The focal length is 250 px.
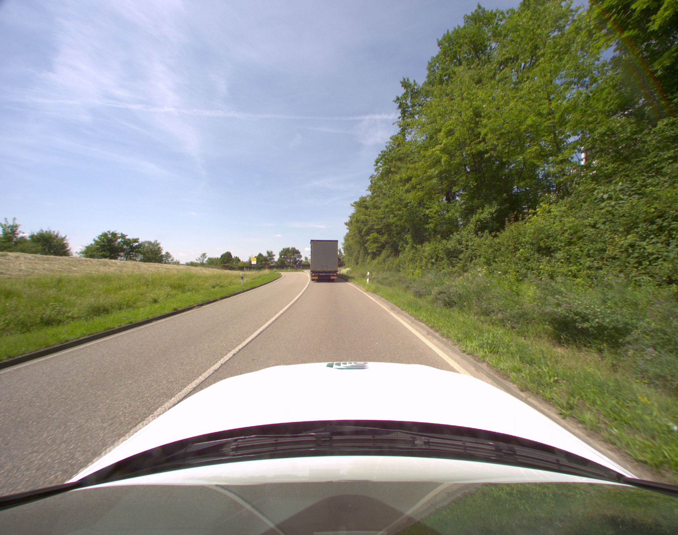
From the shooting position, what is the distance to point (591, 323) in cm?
398

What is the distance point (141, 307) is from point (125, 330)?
238cm

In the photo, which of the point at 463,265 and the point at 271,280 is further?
the point at 271,280

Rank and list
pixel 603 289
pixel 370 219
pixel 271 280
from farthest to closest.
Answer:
pixel 370 219 > pixel 271 280 > pixel 603 289

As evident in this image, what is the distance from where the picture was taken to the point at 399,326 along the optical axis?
6.26m

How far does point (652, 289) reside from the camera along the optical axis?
4377 millimetres

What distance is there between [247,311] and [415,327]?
5692 mm

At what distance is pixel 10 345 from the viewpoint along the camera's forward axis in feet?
15.4

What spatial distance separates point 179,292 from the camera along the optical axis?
1309 cm

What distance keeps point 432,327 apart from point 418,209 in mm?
15099

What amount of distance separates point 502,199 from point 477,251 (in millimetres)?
3014

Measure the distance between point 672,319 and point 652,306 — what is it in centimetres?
31

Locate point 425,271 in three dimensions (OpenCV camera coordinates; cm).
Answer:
(500, 30, 1546)

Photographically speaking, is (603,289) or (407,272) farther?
(407,272)

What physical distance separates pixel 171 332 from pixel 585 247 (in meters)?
10.0

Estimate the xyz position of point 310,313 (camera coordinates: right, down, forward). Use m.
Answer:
(-1.12, 1.55, 8.46)

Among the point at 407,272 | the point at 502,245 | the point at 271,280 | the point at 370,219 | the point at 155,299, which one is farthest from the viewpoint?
the point at 370,219

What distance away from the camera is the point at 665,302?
386cm

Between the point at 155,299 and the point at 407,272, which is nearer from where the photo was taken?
the point at 155,299

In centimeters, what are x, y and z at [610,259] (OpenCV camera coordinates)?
(582, -14, 554)

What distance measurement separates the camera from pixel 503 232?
9.33 metres

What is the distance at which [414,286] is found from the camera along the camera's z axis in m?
13.1

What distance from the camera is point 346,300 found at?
37.4ft
